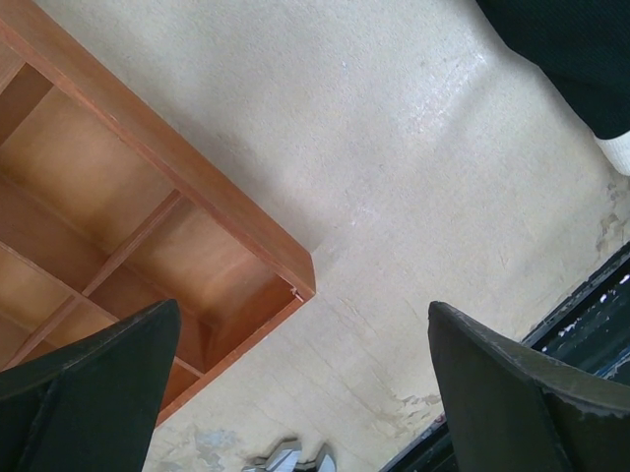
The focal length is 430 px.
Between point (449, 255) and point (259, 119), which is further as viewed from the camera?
point (449, 255)

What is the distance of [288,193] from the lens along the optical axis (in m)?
0.26

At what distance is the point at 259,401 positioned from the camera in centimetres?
33.5

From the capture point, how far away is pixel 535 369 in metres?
0.09

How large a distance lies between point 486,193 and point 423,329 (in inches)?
4.42

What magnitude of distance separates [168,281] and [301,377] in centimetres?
12.6

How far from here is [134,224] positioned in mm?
259

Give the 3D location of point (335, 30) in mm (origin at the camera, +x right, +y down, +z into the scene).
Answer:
(11, -109, 225)

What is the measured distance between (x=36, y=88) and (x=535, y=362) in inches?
9.48

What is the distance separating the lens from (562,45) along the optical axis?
8.51 inches

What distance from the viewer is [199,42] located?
22.2 centimetres

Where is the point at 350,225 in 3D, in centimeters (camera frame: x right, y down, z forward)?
(2.3, -0.7, 27.6)

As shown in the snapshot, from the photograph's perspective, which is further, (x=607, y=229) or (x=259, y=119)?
(x=607, y=229)

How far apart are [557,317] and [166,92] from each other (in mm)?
318

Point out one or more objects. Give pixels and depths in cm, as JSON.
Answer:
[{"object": "tray", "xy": [98, 178], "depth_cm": 24.5}, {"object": "underwear", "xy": [610, 48], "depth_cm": 21.4}]

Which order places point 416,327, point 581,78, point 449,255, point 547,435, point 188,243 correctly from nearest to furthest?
point 547,435 → point 581,78 → point 188,243 → point 449,255 → point 416,327

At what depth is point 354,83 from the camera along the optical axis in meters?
0.24

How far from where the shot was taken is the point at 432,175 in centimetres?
26.6
